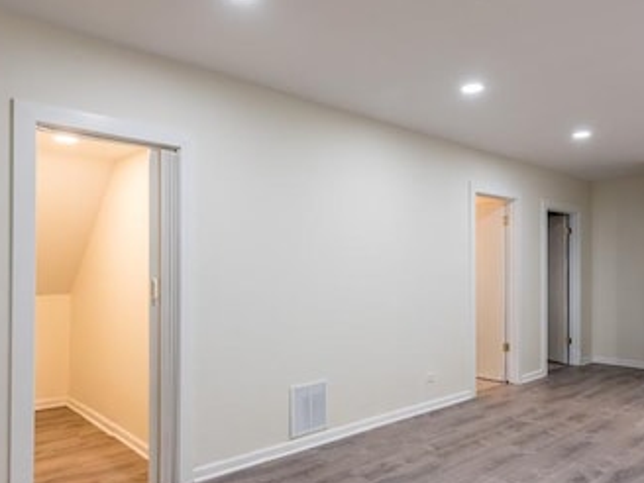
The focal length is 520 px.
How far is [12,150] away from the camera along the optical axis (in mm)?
2504

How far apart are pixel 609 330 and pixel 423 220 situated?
4087mm

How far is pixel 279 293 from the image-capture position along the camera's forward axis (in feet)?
11.8

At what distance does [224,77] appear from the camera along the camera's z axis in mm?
3341

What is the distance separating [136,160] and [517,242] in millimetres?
4153

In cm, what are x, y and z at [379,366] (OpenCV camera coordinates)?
(48, 103, 433)

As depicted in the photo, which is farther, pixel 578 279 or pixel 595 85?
pixel 578 279

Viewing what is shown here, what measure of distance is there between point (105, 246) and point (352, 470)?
2.68 metres

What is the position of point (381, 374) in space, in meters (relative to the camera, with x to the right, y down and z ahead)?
(0.50, 1.10, 4.35)

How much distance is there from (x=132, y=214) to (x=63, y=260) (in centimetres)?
130

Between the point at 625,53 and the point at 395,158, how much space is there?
1910 millimetres

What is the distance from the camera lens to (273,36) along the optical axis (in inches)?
109

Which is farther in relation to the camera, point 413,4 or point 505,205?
point 505,205

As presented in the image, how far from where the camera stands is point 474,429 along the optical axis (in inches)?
168

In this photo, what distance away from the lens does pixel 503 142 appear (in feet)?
16.9

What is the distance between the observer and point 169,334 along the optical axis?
3090 millimetres

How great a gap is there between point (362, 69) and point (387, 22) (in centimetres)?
63

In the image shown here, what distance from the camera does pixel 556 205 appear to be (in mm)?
6602

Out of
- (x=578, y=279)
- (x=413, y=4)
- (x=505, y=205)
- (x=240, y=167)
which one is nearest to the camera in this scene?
(x=413, y=4)

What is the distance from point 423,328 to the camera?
4742 millimetres

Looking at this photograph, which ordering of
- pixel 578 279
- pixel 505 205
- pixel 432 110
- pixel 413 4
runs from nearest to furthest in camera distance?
pixel 413 4
pixel 432 110
pixel 505 205
pixel 578 279

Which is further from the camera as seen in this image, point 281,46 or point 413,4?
point 281,46

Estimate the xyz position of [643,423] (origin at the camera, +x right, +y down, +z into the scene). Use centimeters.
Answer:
(271, 153, 445)
